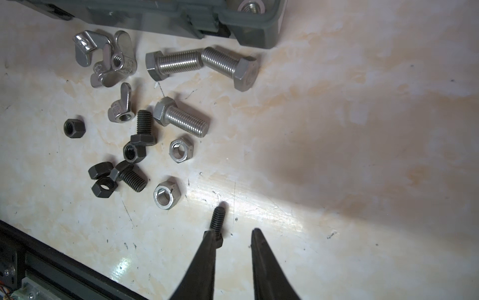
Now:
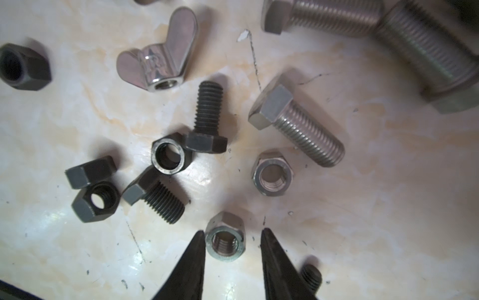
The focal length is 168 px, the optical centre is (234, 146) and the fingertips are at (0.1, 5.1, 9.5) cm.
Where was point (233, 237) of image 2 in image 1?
[167, 192]
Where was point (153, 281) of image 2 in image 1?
[139, 240]
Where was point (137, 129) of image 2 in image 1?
[120, 145]
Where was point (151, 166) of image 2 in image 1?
[124, 160]
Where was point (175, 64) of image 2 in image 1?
[124, 106]
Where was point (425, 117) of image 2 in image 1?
[250, 95]
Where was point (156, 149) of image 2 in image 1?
[125, 150]
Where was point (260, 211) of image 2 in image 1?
[185, 176]
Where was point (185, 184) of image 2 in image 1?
[146, 169]
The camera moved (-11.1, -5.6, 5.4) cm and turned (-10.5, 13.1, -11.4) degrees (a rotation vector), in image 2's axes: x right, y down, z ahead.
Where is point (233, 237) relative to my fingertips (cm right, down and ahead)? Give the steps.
In image 1: (167, 192)
Lens distortion: small
With the camera's turn undone = (167, 192) rotated by (10.5, -13.1, 11.4) degrees = (114, 145)
Shift in x = 114 − 233 = -119 px
Pixels from centre = 114 − 234 = -120 px
Depth = (focal length × move right − pixels from centre × move ahead) ÷ shift = (168 × (-11.1) − (-120) × 5.4) ÷ (-119) = (-1864.8 − (-648)) ÷ (-119) = -1216.8 ÷ (-119) = 10.2 cm
Right of the camera ≈ -0.1 cm
Down from the camera ≈ 5.2 cm
Offset = (right, down, depth) − fingertips = (-0.1, 5.2, 10.2) − (0.1, 5.1, 9.5) = (-0.2, 0.1, 0.7) cm
Between the fingers? maybe
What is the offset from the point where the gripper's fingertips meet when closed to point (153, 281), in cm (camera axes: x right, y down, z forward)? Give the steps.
In image 1: (139, 240)
Lens distortion: small
With the camera's turn undone = (139, 240) rotated by (10.5, -13.1, 11.4) degrees = (74, 190)
Shift in y = 190 − 281 = -91 px
Pixels from centre = 190 − 146 = 44 px
Depth = (focal length × move down − pixels from centre × move ahead) ÷ shift = (168 × (-5.6) − 44 × 5.4) ÷ (-91) = (-940.8 − 237.6) ÷ (-91) = -1178.4 ÷ (-91) = 12.9 cm
Right of the camera ≈ -6.3 cm
Down from the camera ≈ 9.7 cm
Offset = (right, down, depth) − fingertips = (-6.3, 9.7, 12.9) − (0.1, 5.1, 9.5) = (-6.4, 4.6, 3.4) cm
Between the fingers? no
